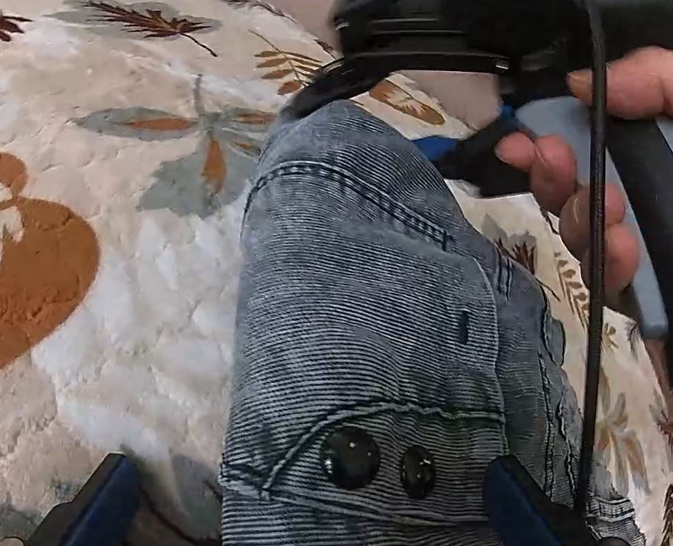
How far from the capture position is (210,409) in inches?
4.84

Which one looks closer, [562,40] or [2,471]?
[2,471]

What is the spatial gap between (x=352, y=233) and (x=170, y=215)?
8.3 centimetres

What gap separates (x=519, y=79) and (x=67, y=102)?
0.21m

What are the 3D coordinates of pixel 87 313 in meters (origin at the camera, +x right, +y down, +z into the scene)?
(-0.078, 0.010, 0.118)

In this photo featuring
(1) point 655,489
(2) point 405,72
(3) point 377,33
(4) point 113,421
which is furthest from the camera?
(2) point 405,72

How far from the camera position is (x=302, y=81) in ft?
1.17

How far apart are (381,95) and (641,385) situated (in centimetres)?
45.8

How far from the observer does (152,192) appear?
6.72 inches

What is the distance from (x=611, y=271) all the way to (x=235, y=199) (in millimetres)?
162

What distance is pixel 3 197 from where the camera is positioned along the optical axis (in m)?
0.12

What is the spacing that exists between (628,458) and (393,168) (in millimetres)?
324

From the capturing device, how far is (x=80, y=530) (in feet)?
0.21

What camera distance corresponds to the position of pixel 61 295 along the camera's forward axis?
0.381ft

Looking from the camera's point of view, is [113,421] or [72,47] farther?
[72,47]

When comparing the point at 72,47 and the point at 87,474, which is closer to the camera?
the point at 87,474

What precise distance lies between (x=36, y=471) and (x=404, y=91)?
57.0 cm

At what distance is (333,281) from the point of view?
120 millimetres

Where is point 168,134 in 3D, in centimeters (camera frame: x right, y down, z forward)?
(-8.5, -7.4, 20.4)

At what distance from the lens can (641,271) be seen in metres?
0.10

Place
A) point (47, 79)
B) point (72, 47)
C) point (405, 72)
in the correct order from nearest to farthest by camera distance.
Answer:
point (47, 79) < point (72, 47) < point (405, 72)

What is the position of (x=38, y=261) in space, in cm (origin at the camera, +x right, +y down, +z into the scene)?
(-9.8, -0.8, 11.8)

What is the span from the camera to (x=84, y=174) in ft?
0.51
